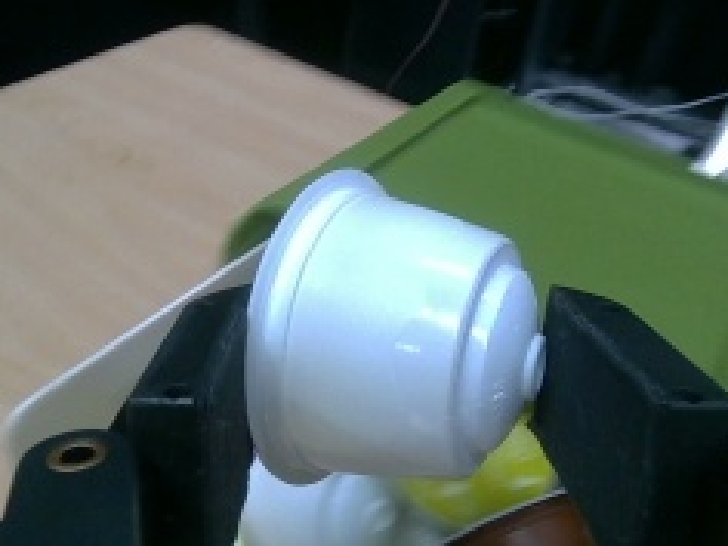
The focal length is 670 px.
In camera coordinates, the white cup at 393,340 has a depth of 4 inches.
